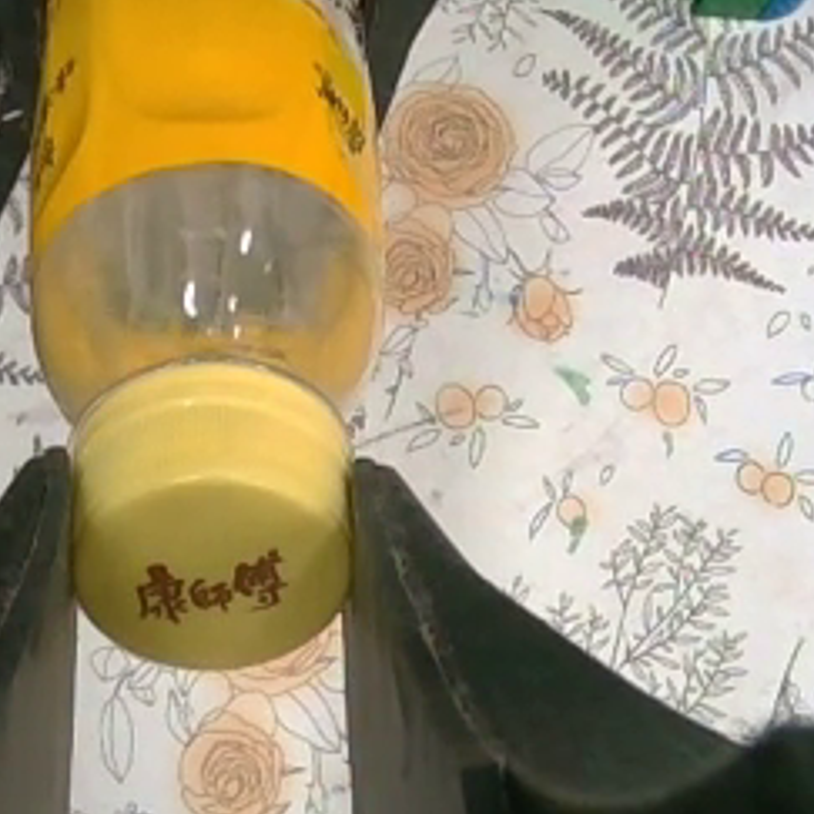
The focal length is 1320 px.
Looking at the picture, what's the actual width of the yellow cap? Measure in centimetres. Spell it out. Three centimetres
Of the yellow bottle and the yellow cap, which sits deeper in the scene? The yellow bottle
